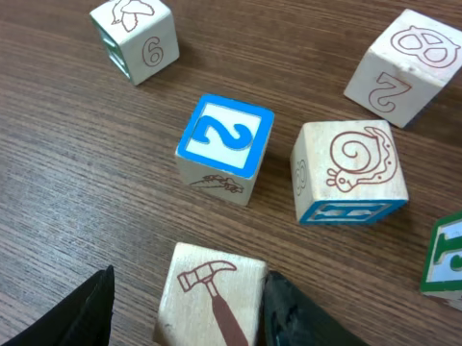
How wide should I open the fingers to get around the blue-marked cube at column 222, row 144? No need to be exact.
roughly 0.03 meters
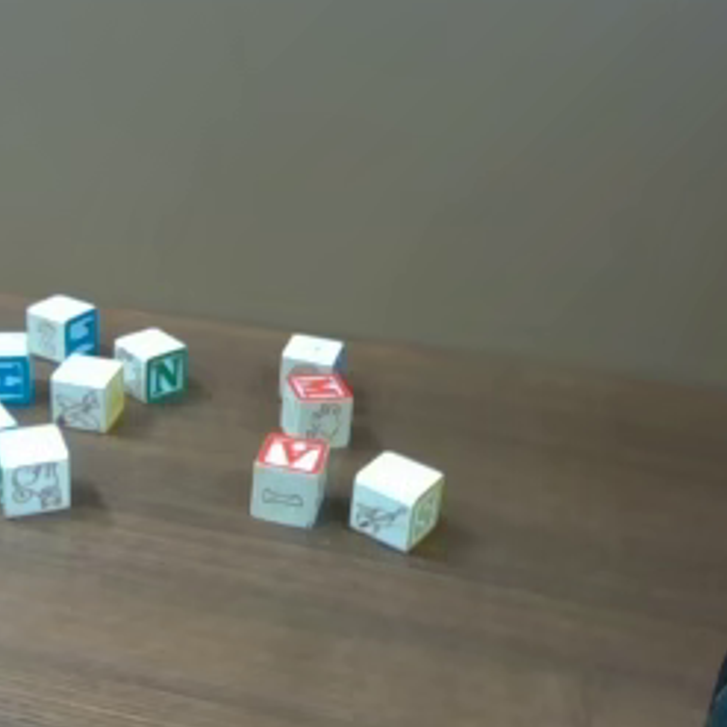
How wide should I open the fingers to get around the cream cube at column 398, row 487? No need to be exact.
roughly 0.04 meters
